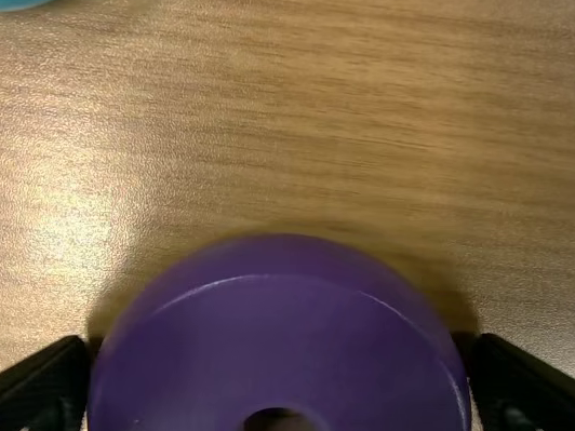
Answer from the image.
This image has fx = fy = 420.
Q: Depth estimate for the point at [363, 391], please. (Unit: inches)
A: 3.0 inches.
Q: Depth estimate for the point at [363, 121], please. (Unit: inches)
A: 3.4 inches.
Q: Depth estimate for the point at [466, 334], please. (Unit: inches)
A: 3.9 inches.
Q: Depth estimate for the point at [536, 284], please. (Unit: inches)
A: 3.7 inches.
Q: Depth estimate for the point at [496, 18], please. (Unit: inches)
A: 3.2 inches.
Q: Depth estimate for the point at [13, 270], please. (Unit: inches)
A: 3.7 inches.
